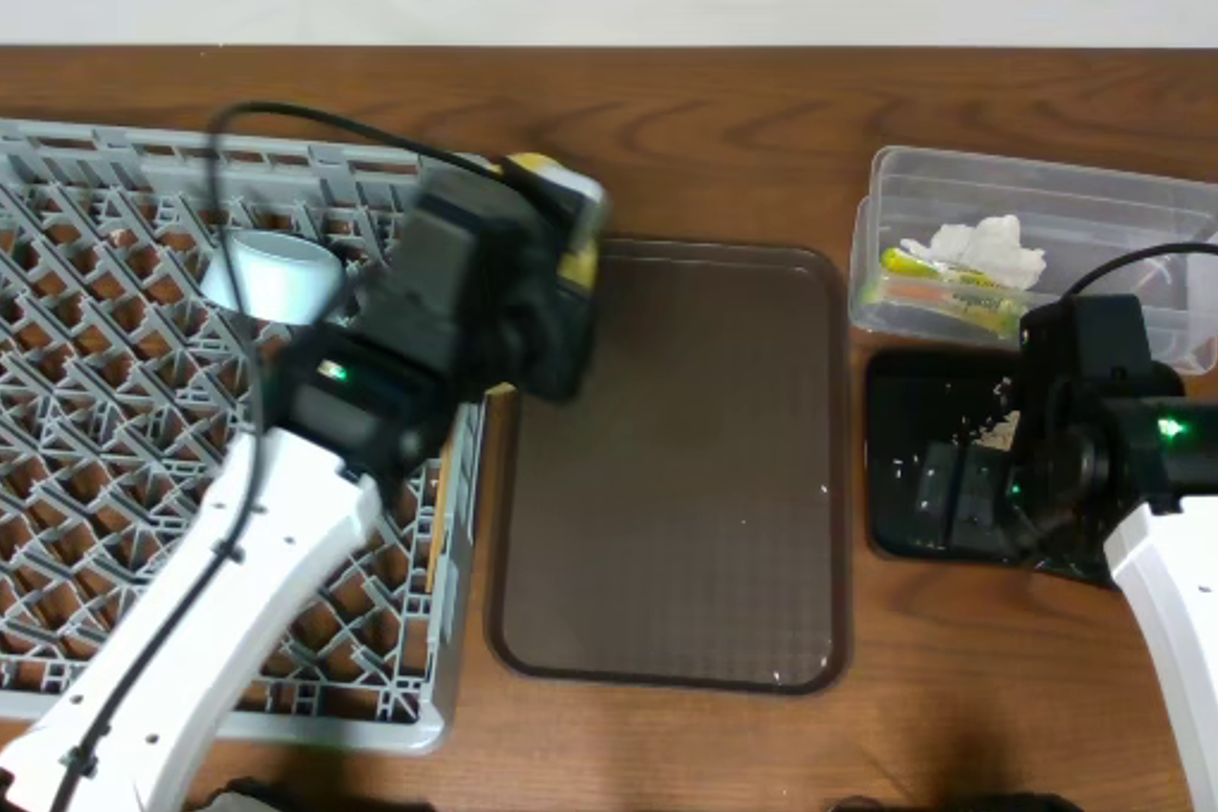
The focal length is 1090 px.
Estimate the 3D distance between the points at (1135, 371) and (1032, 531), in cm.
11.3
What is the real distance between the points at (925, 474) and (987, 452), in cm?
4.1
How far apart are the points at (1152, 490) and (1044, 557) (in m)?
0.193
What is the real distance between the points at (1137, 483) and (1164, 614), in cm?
5.8
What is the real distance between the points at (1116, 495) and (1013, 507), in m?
0.145
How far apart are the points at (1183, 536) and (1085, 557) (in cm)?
20.1
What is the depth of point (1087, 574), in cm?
66.0
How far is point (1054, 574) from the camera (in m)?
0.676
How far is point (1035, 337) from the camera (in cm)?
60.4
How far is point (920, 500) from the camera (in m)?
0.700
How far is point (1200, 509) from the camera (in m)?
0.477
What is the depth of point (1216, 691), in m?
0.443
